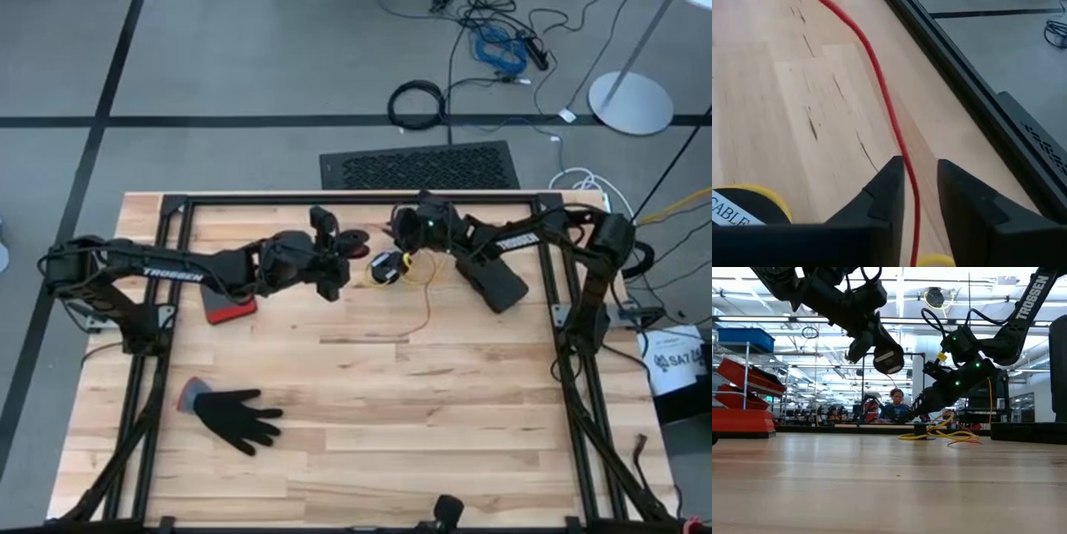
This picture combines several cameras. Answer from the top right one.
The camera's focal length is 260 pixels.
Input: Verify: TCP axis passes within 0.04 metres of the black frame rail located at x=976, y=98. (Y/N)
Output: N.
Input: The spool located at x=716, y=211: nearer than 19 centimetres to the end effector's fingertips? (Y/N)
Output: Y.
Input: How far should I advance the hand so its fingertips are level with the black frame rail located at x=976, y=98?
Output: 0.11 metres or so.
